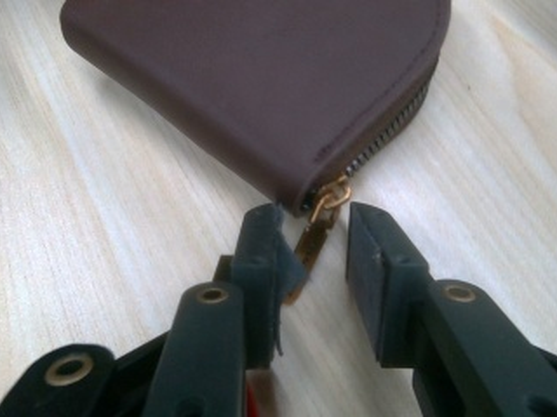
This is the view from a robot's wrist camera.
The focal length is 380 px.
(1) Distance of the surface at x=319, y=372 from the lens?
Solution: 105 millimeters
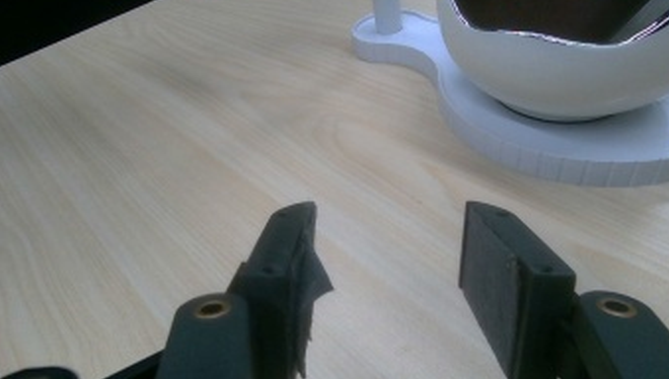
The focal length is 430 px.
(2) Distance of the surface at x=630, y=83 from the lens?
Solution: 170 millimeters
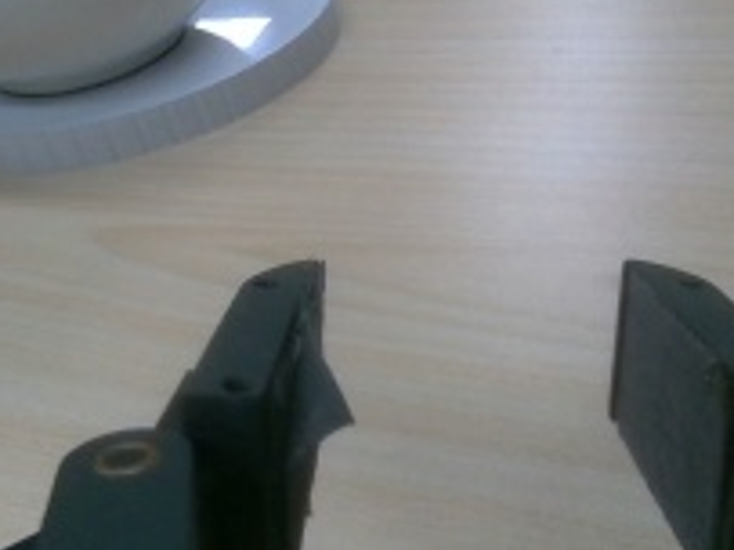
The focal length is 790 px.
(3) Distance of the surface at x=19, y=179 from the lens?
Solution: 257 millimeters
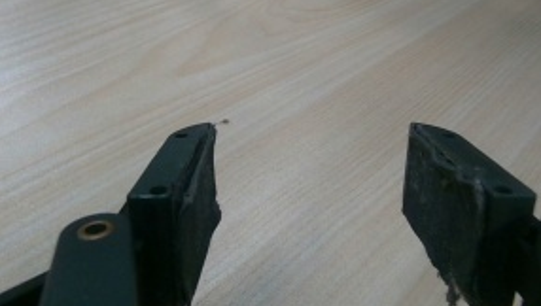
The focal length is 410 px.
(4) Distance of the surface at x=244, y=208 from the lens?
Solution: 151 millimeters
